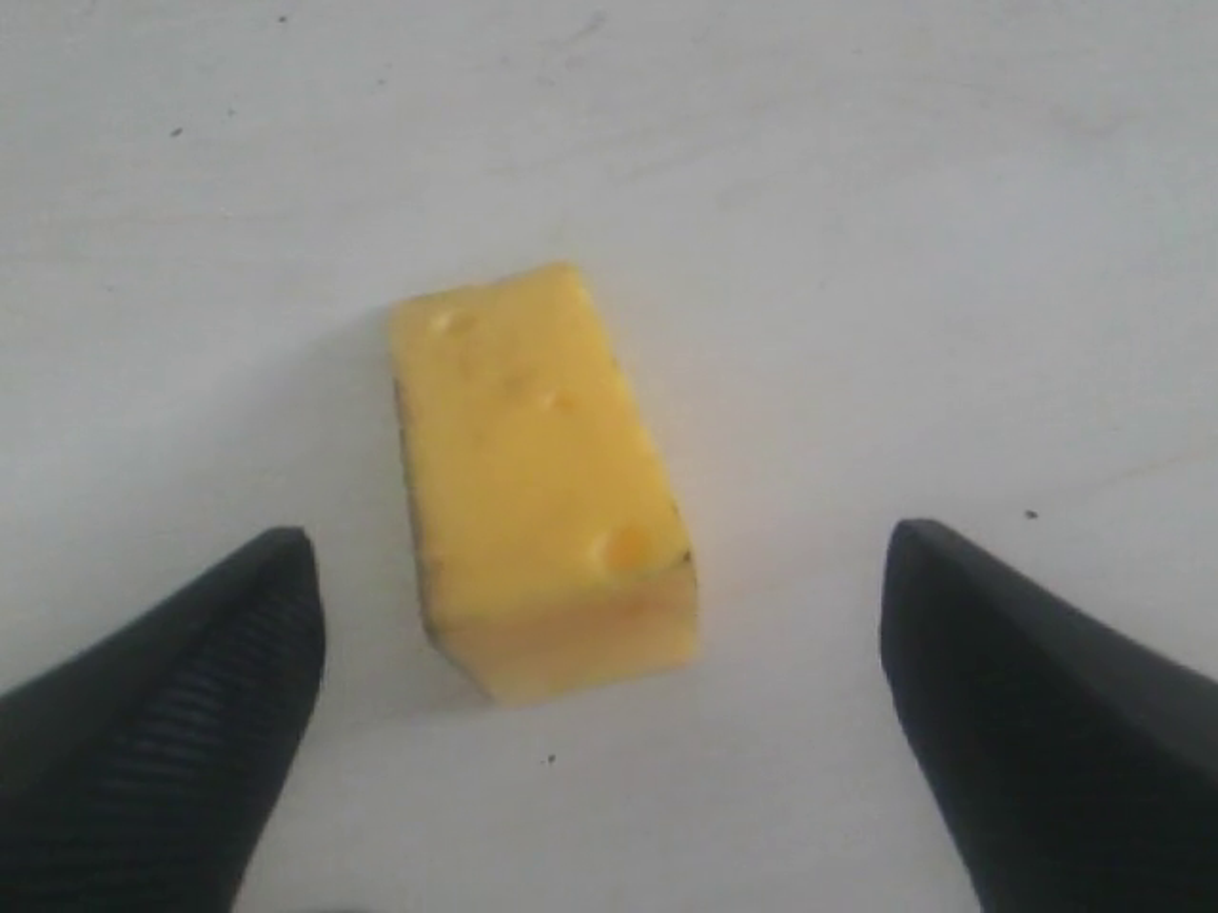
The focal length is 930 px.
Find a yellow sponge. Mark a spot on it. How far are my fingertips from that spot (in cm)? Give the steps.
Where the fingertips would meet: pixel (618, 663), depth ≈ 12.0 cm
Yellow sponge: pixel (543, 485), depth ≈ 12.1 cm
Ahead = object depth - fingertip depth = 12.1 - 12.0 = 0.1 cm
Right of the fingertips ≈ -1.0 cm
Down from the fingertips ≈ -2.3 cm
Total distance = √(ahead² + right² + down²) = √(0.1² + (-1.0)² + (-2.3)²) = 2.5 cm
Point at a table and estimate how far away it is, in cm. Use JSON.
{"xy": [895, 212], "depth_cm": 16.7}
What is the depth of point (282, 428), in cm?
16.2
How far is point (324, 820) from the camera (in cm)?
15.0
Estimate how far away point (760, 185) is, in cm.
16.9
